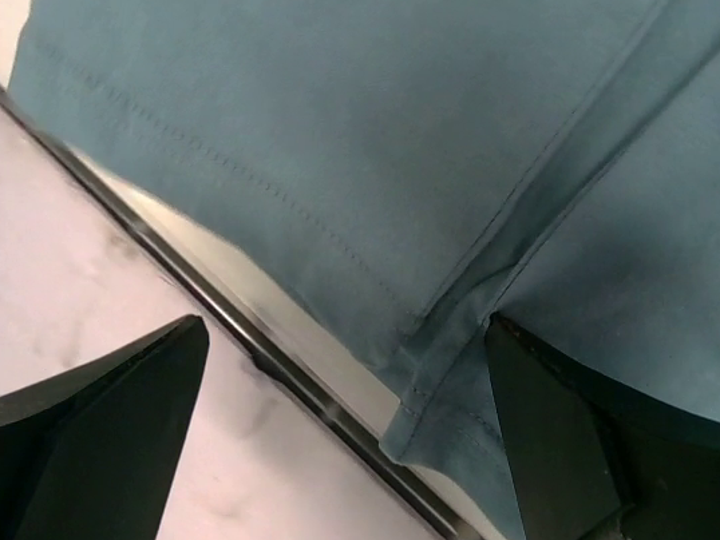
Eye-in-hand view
Input: distance from camera to the spot at <605, 313>?
Output: 12.7 cm
Input: How far away from the viewer does the spot at <84, 484> sit?
Output: 8.7 cm
Input: how far apart the spot at <163, 392> and the spot at <447, 191>
Output: 8.3 cm
Input: What's the camera's distance to the spot at <672, 215>?
Output: 11.5 cm
